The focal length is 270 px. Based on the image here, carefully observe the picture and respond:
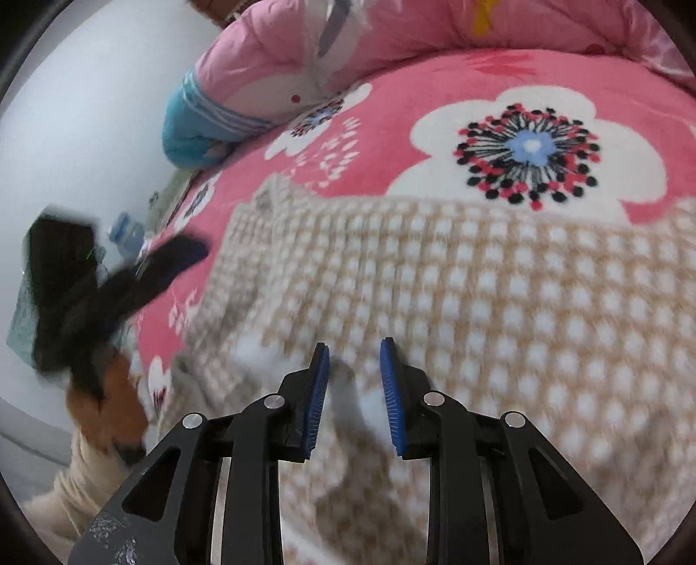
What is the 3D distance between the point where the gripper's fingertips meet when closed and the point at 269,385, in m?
0.056

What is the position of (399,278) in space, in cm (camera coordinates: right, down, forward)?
(2.5, -0.3, 13.3)

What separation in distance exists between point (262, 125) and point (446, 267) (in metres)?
0.558

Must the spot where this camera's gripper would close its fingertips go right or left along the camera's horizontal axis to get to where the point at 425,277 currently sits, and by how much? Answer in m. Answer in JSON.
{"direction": "right", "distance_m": 0.035}

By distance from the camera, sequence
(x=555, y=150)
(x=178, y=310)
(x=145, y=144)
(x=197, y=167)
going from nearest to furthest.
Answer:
(x=555, y=150), (x=178, y=310), (x=197, y=167), (x=145, y=144)

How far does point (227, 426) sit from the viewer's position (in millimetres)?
70

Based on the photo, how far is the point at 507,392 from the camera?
8.7cm

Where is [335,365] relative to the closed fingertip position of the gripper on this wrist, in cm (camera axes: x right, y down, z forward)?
(-0.9, 0.5, 0.3)

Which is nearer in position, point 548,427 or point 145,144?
point 548,427

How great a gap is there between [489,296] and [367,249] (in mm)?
73

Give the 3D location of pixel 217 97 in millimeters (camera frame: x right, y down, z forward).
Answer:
(-267, -378, 390)

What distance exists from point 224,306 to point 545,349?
0.211 m

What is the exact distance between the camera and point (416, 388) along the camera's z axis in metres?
0.086

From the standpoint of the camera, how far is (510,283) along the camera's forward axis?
0.101 m

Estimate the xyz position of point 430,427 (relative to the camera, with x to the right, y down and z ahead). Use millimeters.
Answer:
(24, 42, 69)

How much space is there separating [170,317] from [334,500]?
1.008ft

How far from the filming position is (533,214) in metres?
0.111

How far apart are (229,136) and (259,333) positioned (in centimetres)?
58.5

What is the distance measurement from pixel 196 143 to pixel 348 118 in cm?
55.2

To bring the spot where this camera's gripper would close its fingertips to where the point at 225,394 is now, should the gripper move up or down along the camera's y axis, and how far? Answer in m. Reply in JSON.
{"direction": "down", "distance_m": 0.037}

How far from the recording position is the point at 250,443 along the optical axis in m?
0.059

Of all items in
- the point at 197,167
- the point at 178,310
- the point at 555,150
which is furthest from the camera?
the point at 197,167

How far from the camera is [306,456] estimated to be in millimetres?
64

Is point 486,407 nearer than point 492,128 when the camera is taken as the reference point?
Yes

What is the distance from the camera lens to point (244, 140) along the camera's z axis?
0.580m

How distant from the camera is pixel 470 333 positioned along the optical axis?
105 millimetres

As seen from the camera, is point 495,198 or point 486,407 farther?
point 495,198
